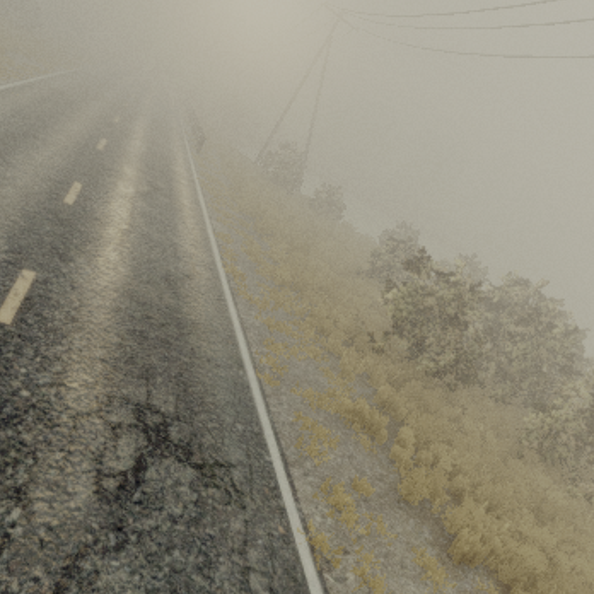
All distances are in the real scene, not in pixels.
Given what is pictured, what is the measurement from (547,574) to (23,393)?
7280 millimetres

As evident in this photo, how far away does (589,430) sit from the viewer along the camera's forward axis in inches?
473

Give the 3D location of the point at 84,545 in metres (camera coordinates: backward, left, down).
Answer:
(-4.90, 1.75, 2.08)

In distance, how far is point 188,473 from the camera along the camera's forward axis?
637cm

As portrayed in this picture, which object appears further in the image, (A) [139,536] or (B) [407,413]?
(B) [407,413]

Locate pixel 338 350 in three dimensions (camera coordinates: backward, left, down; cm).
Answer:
(-1280, -103, 125)

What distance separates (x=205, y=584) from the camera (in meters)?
5.11

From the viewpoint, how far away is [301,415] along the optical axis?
927cm

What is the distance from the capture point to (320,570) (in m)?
6.10

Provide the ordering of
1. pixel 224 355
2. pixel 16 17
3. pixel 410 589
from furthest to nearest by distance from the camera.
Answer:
1. pixel 16 17
2. pixel 224 355
3. pixel 410 589

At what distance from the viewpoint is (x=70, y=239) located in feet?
35.2

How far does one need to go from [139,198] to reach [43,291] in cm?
776

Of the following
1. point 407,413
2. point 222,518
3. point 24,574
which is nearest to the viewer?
point 24,574

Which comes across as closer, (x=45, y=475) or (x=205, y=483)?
(x=45, y=475)

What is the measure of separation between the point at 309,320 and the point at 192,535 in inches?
325

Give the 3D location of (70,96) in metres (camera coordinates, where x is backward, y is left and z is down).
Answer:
(-26.09, 10.06, -9.11)

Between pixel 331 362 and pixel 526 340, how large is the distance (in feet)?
23.4

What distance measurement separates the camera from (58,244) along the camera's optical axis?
10257 millimetres

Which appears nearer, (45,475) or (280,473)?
(45,475)
